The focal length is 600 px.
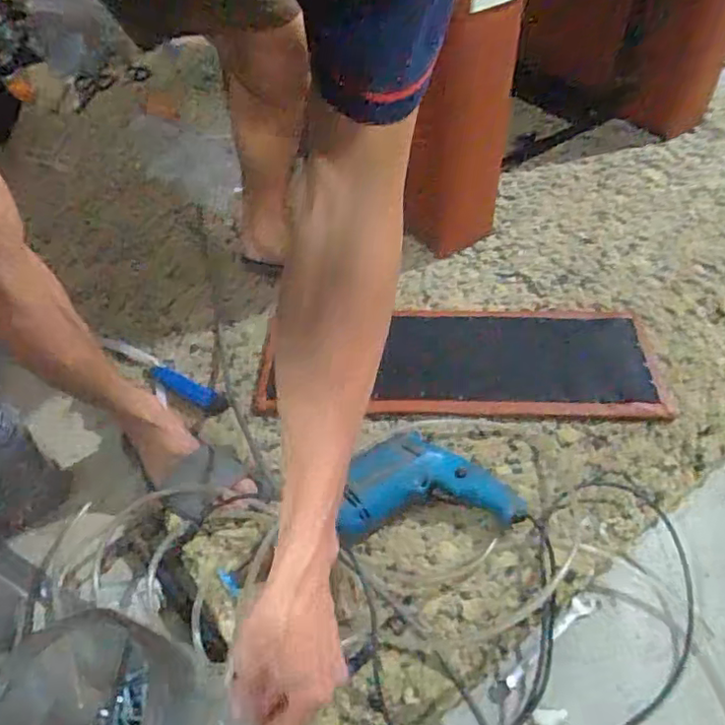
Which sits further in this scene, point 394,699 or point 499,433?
point 499,433

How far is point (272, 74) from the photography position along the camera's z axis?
0.74 m

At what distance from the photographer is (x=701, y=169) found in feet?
4.46

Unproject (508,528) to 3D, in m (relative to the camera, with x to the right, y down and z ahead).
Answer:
(0.188, 0.213, 0.770)

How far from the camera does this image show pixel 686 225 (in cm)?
122.2

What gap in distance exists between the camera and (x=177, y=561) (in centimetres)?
79.2

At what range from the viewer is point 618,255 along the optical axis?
1135 mm

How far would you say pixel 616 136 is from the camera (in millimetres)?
1425

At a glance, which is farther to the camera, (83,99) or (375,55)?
(83,99)

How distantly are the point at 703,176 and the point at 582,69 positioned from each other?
16.08 inches

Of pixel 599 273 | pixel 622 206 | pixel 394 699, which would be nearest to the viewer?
pixel 394 699

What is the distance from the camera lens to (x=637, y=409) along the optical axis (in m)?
0.91

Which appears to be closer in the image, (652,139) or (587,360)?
(587,360)

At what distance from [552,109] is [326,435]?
1.34 meters

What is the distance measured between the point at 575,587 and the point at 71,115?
1762 millimetres

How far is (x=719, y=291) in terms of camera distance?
1086mm

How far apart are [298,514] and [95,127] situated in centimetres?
165.2

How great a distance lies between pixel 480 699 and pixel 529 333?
57.1cm

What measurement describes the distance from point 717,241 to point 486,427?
27.00 inches

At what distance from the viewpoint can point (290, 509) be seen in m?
0.42

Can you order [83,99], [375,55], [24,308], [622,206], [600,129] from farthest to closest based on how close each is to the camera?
[83,99], [600,129], [622,206], [24,308], [375,55]

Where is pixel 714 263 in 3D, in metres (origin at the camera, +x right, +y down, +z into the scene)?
(0.674, -0.189, 1.148)

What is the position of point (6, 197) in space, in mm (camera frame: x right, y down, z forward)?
(-311, -144, 524)
